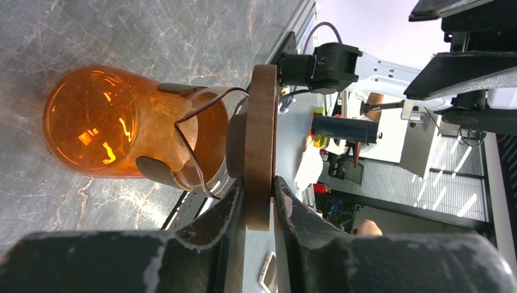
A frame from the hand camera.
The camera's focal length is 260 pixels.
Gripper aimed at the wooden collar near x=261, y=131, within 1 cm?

Nope

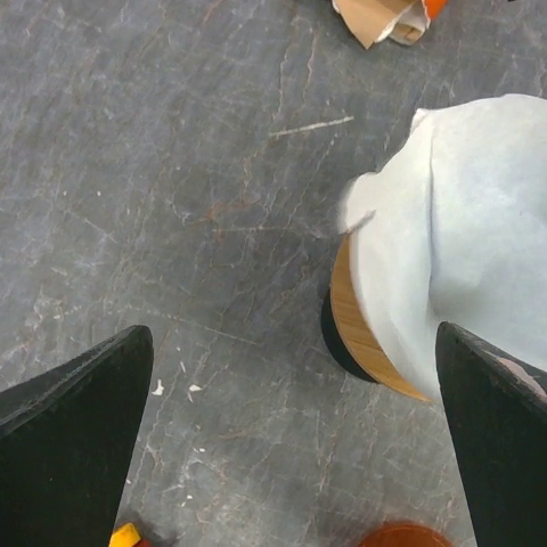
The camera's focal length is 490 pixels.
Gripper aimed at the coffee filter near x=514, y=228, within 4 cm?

Nope

